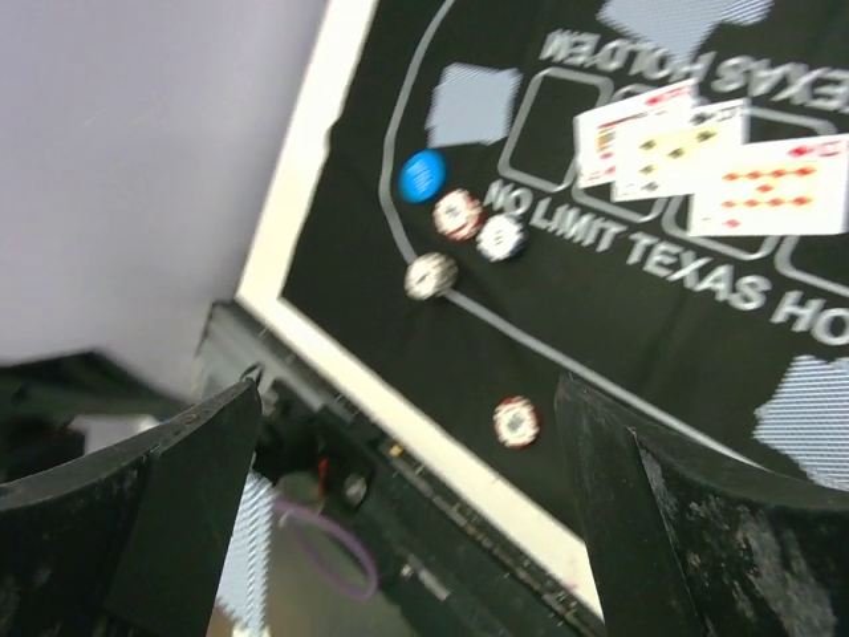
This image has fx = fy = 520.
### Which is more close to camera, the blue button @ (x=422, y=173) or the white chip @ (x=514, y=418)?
white chip

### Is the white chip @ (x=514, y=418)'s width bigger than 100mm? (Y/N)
N

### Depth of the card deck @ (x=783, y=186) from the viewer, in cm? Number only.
34.0

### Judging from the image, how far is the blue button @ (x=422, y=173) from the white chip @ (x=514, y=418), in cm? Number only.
25.8

